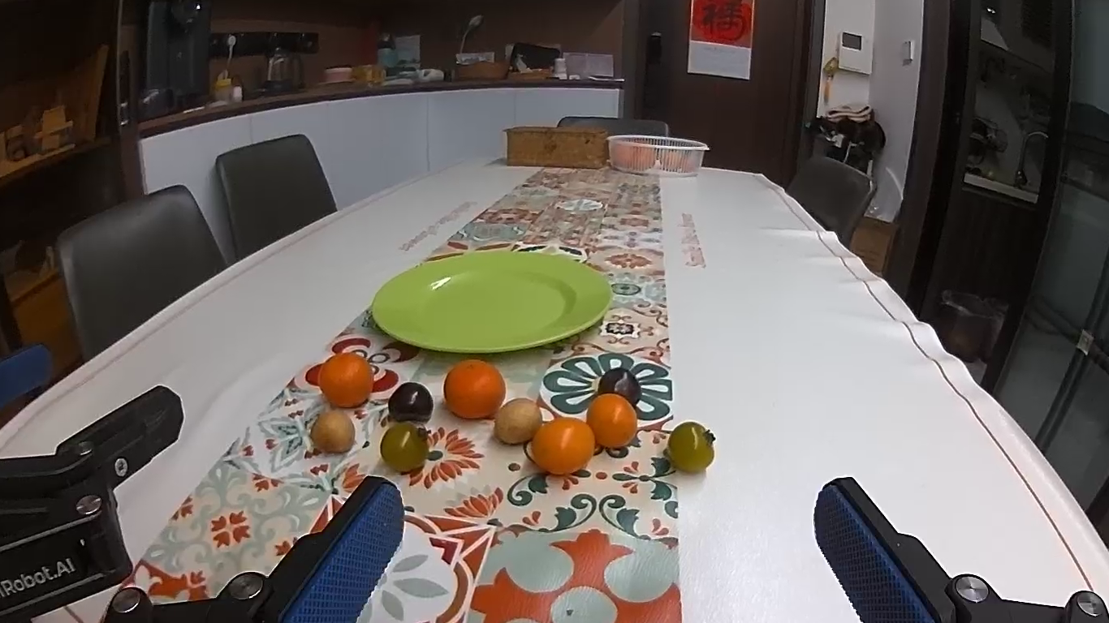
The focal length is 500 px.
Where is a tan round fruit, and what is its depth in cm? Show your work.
Pixel: (519, 418)
Opposite edges: (499, 439), (536, 403)
Size in the image = √((536 - 499)² + (439 - 403)²) = 52 px
Real size ≈ 3.1 cm
Depth = focal length · real size / size in the image = 500 · 3.1 / 52 = 29.8 cm
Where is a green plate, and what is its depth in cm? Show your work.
Pixel: (473, 302)
Opposite edges: (371, 312), (611, 292)
Size in the image = √((611 - 371)² + (312 - 292)²) = 241 px
Real size ≈ 21.7 cm
Depth = focal length · real size / size in the image = 500 · 21.7 / 241 = 45.0 cm
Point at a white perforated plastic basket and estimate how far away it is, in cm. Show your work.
Pixel: (645, 155)
Opposite edges: (609, 152), (702, 158)
Size in the image = √((702 - 609)² + (158 - 152)²) = 93 px
Real size ≈ 23.6 cm
Depth = focal length · real size / size in the image = 500 · 23.6 / 93 = 126.9 cm
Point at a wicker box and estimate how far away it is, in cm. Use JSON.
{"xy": [545, 148], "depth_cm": 121.3}
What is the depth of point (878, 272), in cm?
196.3
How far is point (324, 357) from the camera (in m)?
0.368
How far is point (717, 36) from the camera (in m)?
2.239
